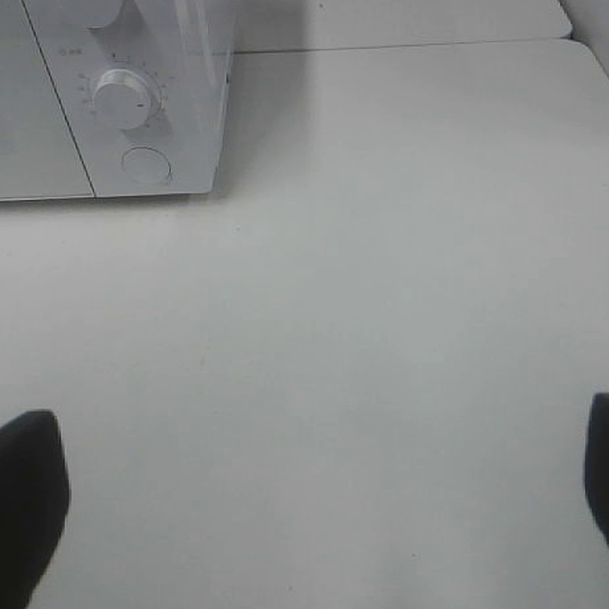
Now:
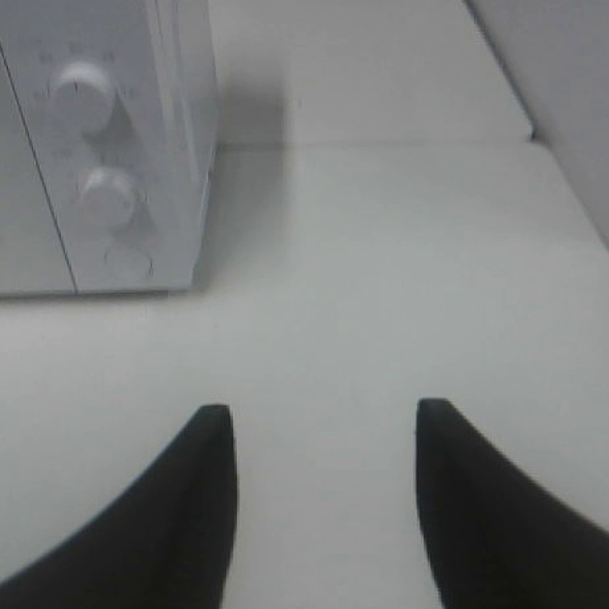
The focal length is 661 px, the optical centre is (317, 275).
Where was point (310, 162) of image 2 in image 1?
[333, 64]
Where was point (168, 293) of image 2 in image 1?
[189, 201]
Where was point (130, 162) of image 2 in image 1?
[142, 57]
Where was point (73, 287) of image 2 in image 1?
[91, 192]
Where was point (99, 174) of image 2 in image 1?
[111, 71]
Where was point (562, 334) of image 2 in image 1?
[598, 238]
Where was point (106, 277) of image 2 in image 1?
[124, 184]
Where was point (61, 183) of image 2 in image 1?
[72, 82]
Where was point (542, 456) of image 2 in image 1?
[574, 359]
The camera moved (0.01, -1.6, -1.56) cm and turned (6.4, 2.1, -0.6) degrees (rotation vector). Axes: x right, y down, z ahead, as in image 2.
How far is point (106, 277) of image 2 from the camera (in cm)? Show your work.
Match in image 1: (124, 184)
Lens distortion: small
Corrected for the turn = (124, 184) rotated by (-6.4, -2.1, 0.6) degrees = (100, 256)
Disparity in y = 256 - 277 = -21 px
Pixels from centre = 256 - 275 = -19 px
Depth = (focal length * move down - pixels from centre * move ahead) / disparity = (661 * (-1.6) - (-19) * (-1.56)) / (-21) = (-1057.6 - 29.64) / (-21) = -1087.24 / (-21) = 51.8 cm
